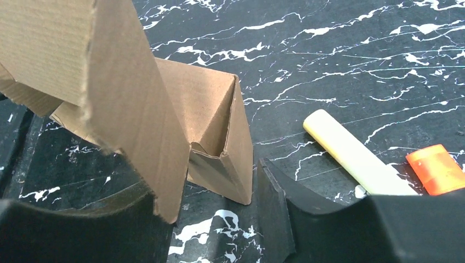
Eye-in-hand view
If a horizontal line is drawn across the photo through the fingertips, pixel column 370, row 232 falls below it.
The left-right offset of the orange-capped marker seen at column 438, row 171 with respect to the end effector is 6.0 inches to the right.
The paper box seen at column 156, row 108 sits 3.0 inches from the gripper's fingertips.
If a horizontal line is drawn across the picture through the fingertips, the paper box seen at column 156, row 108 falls above it.
